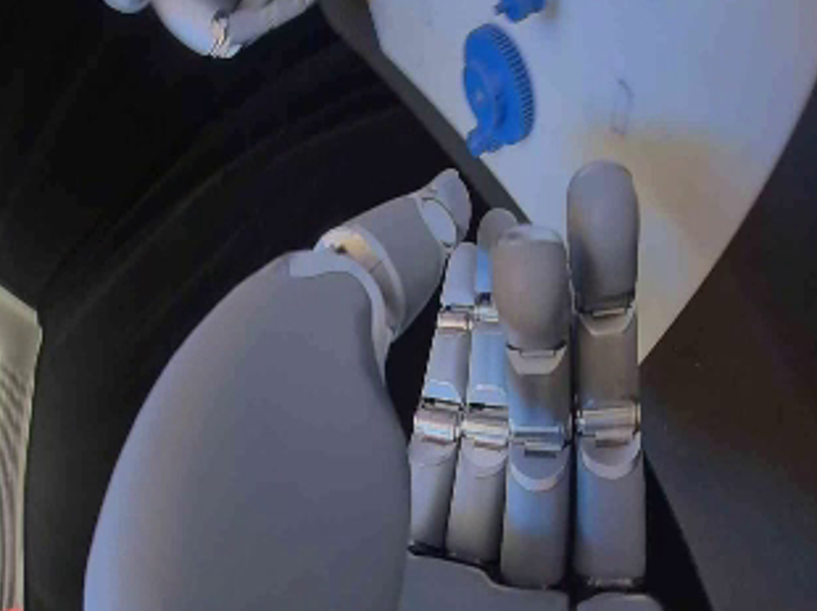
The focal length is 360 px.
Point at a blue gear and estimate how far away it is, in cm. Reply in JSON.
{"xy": [496, 80], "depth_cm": 17.2}
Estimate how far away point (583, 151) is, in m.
0.153
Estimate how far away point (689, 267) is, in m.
0.114
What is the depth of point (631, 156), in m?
0.123
